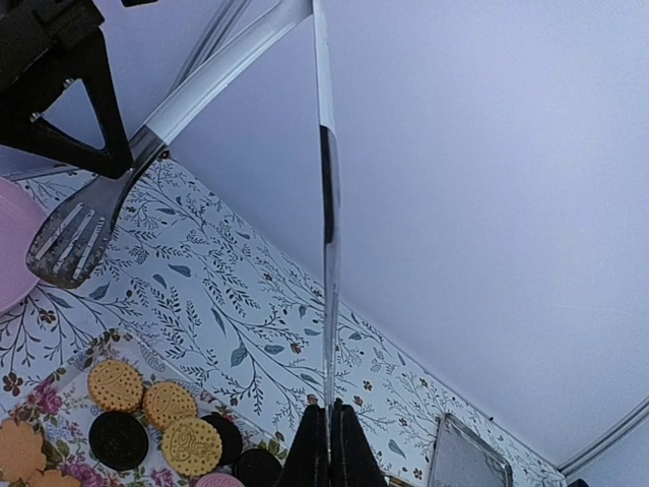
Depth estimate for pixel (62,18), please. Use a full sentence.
The picture puts pixel (62,18) at a depth of 8.3 cm.
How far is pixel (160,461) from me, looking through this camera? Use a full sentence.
Pixel (160,461) appears at a camera distance of 20.9 cm.
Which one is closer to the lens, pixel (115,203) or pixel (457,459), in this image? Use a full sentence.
Between pixel (457,459) and pixel (115,203), the nearer to the camera turns out to be pixel (115,203).
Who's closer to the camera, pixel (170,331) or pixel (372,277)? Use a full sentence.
Checking pixel (170,331) against pixel (372,277), the one with less depth is pixel (170,331).
